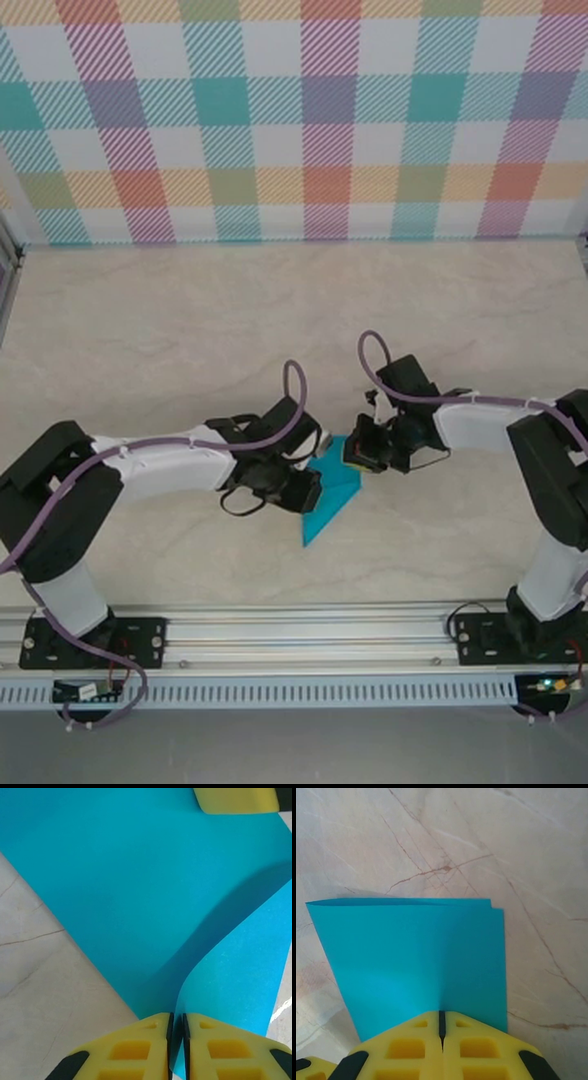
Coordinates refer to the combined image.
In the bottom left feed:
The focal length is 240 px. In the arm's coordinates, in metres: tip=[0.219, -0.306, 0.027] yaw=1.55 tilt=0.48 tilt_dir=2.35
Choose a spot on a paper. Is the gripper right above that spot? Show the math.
Paper: at (246, 964)
Where the gripper would land: (178, 1024)
Error right in the picture ≈ 0.036 m
Error up in the picture ≈ 0.019 m
Picture right, in the arm's axes = (cos(yaw), sin(yaw)) = (cos(1.55), sin(1.55)) = (0.021, 1.000)
Picture up, in the arm's axes = (-sin(yaw), cos(yaw)) = (-1.000, 0.021)
Move = error right * picture right + error up * picture up = 0.036 * (0.021, 1.000) + 0.019 * (-1.000, 0.021) = (-0.018, 0.036) m
New position = tip + move = (0.219, -0.306) + (-0.018, 0.036) = (0.201, -0.270) m
Length of the move = sqrt((-0.018)^2 + 0.036^2) = 0.040 m
Lined up (within 0.02 m)? 0.040 >= 0.02, so no
